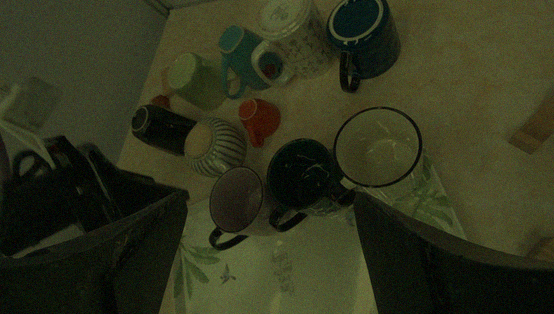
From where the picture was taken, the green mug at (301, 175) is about 41 centimeters away.
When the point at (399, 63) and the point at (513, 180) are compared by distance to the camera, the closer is the point at (513, 180).
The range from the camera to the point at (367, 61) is 39 centimeters.
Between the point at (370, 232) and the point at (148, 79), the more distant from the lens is the point at (148, 79).
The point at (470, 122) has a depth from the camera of 34 centimeters.
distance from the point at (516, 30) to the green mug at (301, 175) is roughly 32 centimeters
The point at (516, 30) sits 35 centimeters from the camera.
